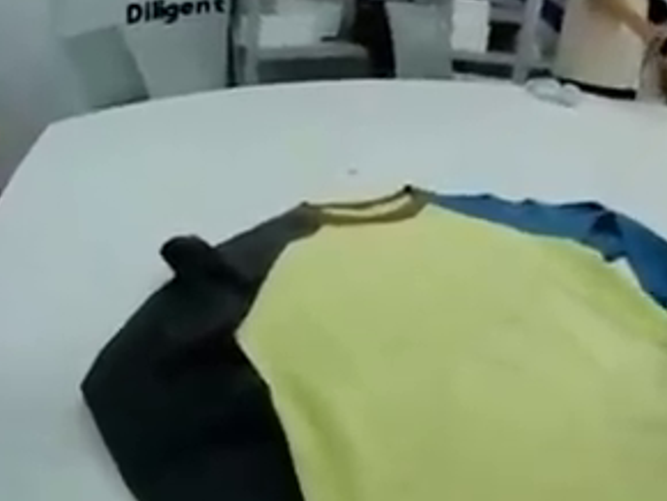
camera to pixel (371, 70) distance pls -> 2221 millimetres
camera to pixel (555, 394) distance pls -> 278 millimetres
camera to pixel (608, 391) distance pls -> 277 millimetres
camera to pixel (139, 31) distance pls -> 2280 millimetres
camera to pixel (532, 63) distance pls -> 2547 millimetres
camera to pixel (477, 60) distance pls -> 2418 millimetres
